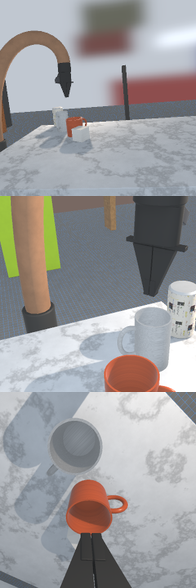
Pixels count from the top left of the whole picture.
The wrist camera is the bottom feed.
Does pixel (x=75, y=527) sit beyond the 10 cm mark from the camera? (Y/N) Y
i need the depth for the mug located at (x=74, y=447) 26.6 cm
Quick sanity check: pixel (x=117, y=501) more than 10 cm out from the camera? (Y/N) Y
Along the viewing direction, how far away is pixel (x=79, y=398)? 23.3 cm
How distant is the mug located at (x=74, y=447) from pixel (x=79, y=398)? 8.5 cm
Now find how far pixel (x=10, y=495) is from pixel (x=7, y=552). 23.6 cm
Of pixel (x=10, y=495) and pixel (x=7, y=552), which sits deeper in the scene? pixel (x=7, y=552)
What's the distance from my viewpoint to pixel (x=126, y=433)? 26.9 cm
